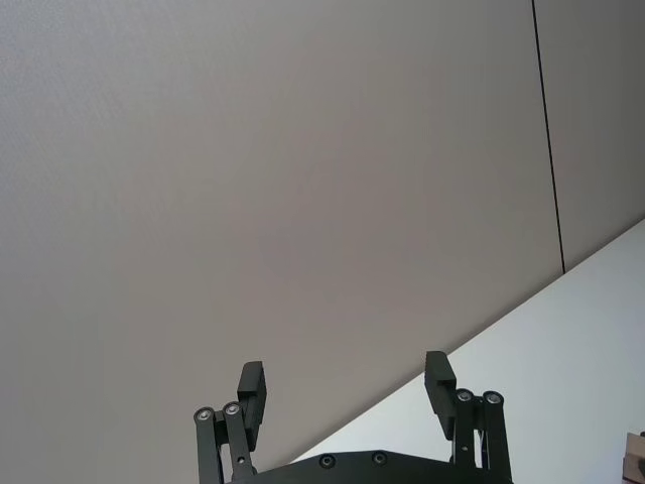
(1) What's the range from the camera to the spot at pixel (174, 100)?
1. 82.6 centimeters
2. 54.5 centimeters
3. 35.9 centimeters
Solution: 3.
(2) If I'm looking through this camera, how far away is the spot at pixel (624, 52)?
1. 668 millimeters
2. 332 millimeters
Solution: 1.
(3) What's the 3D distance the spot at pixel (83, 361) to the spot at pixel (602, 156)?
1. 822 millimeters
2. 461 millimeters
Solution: 1.
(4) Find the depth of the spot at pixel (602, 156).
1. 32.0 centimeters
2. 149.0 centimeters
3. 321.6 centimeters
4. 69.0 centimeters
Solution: 4.
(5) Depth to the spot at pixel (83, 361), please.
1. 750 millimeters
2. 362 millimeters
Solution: 2.
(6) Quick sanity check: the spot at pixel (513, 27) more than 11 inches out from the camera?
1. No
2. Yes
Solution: 2.
